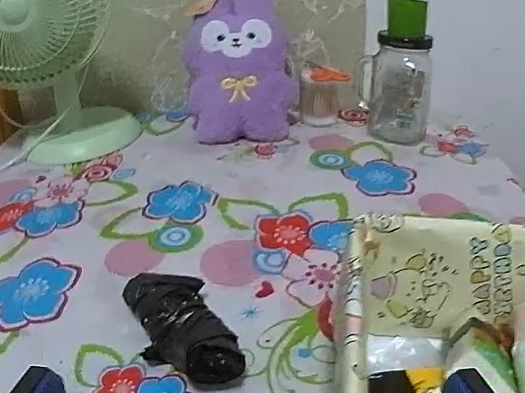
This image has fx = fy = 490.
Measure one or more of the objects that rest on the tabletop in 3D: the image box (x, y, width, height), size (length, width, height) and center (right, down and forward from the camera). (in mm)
- black plastic bag roll: [123, 273, 122, 114]; [94, 51, 38]; [-51, 90, 297] mm

